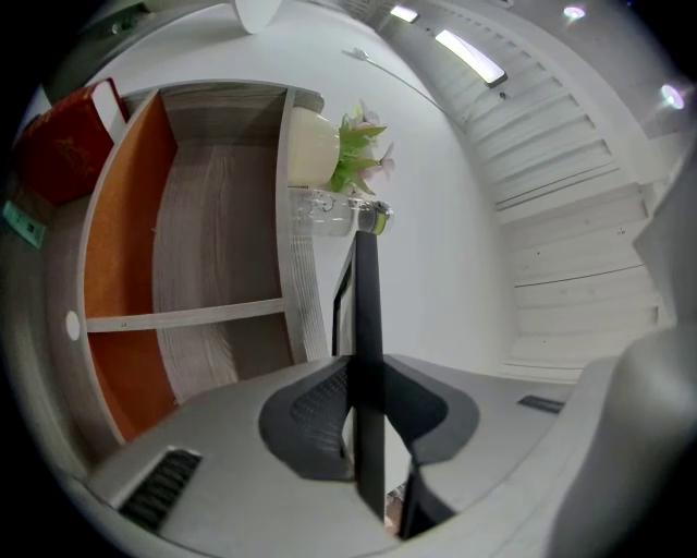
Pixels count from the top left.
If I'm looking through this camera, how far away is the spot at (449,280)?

Depth: 468 mm.

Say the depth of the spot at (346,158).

Depth: 229 mm.

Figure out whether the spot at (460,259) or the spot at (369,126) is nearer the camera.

That's the spot at (369,126).

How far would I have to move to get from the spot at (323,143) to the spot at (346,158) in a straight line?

Around 51 mm.

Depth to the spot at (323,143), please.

The depth is 188 mm.

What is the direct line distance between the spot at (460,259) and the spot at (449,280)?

The distance is about 122 mm.

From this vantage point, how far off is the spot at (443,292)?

I'd estimate 446 mm.

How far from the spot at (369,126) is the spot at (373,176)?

roughly 89 mm

